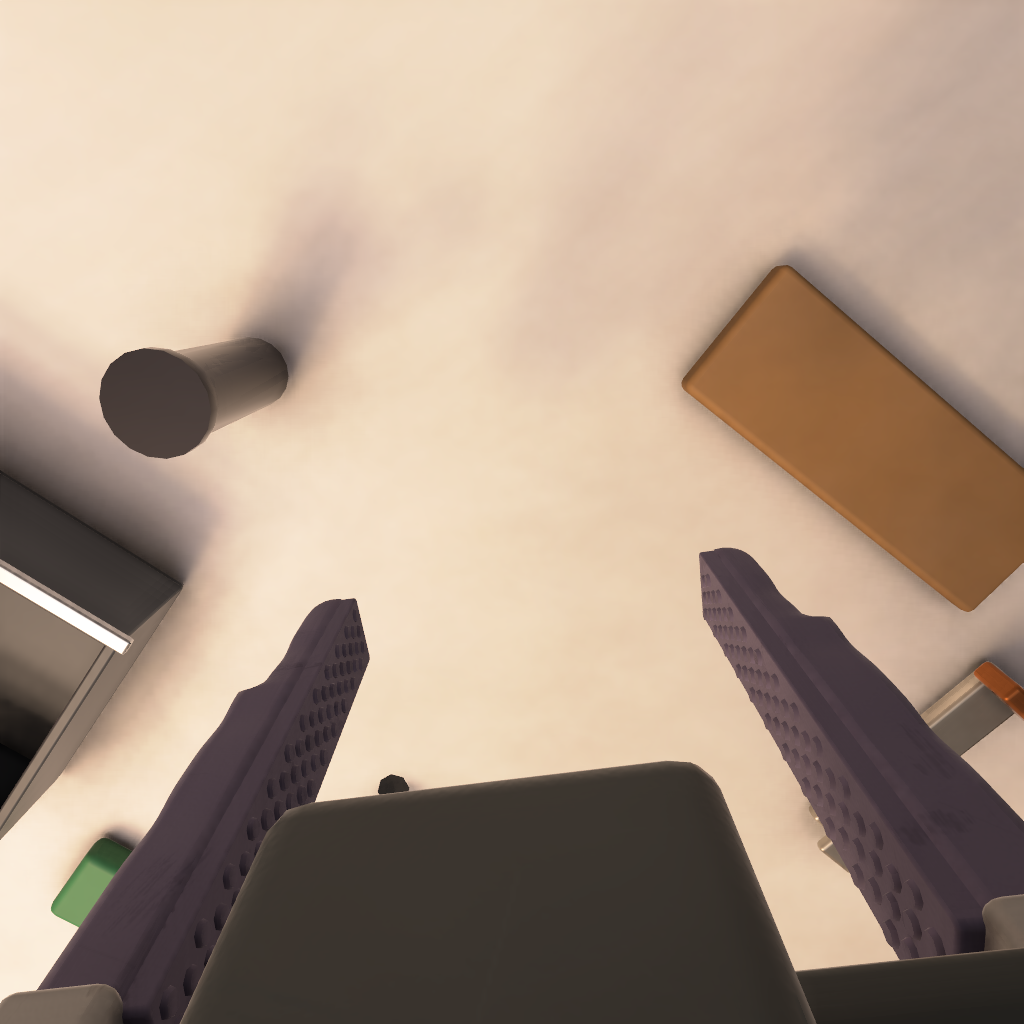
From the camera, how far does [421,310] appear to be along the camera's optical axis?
0.777ft

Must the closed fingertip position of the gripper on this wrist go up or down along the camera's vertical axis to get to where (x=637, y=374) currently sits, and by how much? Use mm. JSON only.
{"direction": "up", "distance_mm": 70}

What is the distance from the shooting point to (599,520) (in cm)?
26.0

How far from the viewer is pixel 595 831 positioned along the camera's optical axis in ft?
0.139

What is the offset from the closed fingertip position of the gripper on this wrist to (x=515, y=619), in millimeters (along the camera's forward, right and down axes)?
(105, -3, 19)

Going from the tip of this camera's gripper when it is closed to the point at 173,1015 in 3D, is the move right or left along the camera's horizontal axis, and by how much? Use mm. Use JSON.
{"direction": "left", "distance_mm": 40}

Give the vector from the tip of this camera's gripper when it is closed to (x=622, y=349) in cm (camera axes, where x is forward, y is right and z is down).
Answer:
(7.3, 3.4, -7.8)

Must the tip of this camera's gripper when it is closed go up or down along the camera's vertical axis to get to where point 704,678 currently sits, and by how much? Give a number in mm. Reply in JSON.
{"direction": "down", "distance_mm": 44}

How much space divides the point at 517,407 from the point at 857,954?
29.9 cm

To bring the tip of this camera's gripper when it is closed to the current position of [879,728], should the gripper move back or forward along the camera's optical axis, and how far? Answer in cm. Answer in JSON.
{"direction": "back", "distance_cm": 7.2}

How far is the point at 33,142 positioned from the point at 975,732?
0.397 m

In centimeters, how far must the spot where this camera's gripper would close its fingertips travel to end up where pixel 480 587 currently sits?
10.3

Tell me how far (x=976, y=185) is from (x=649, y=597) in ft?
0.570

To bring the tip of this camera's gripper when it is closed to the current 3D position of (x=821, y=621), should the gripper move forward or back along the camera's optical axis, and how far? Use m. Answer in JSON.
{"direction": "back", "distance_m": 0.044}

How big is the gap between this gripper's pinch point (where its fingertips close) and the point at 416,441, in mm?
104

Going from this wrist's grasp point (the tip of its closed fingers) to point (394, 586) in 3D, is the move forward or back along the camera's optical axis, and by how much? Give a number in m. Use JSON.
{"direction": "forward", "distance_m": 0.101}

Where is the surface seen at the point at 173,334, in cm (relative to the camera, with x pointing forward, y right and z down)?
(24.0, -11.6, -6.1)

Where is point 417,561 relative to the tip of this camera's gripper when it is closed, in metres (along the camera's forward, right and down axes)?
(0.098, -0.040, -0.004)

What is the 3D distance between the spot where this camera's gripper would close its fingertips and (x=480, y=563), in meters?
0.099

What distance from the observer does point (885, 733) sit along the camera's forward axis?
0.094 m
